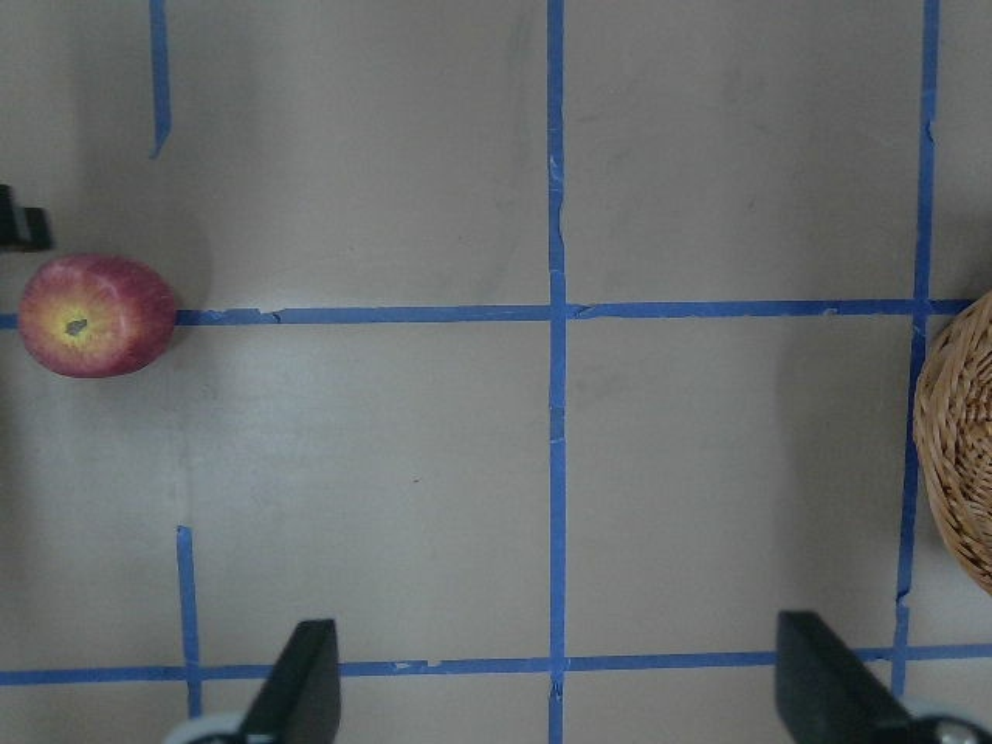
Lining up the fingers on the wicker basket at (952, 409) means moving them 23.9 cm right and 1.3 cm up.
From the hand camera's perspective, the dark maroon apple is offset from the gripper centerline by 6.6 cm up.
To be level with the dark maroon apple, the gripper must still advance 24.0 cm.
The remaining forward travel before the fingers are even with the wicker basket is 24.6 cm.
